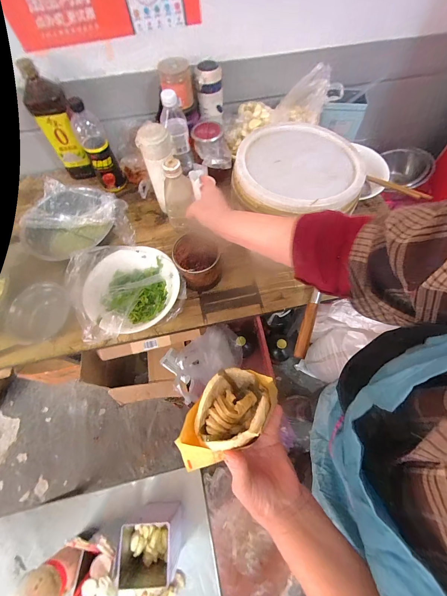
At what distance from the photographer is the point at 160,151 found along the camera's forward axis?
0.534 meters

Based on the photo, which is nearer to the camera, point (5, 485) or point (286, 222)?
point (286, 222)

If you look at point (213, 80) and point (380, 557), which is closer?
point (380, 557)

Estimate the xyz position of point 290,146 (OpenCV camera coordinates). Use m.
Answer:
(0.126, -0.285, 0.485)

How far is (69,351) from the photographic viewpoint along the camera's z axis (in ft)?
1.808

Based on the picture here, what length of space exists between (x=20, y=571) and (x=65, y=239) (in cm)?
71.0

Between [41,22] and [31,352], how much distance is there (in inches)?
27.07

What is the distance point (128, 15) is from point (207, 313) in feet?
2.124

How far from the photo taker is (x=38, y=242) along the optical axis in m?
0.608

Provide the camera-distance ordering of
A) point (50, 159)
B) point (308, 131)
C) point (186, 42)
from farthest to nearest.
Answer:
point (50, 159), point (186, 42), point (308, 131)

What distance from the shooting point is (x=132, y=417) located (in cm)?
111.4

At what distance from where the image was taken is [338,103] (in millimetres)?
684

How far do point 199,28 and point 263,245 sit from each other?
0.567 metres

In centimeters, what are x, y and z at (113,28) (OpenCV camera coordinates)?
(-23.8, -58.4, 55.9)

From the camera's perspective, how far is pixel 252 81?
27.38 inches

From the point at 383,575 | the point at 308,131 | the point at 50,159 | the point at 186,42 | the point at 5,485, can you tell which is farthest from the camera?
the point at 5,485

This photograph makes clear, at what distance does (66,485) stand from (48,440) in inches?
7.64

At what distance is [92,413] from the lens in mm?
1127

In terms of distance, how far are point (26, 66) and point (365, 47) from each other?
814 mm

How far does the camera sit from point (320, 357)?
108.1 centimetres

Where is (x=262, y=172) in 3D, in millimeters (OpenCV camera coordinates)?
(68, -217, 446)

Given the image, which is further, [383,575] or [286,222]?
[286,222]

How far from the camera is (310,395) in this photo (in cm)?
109.5
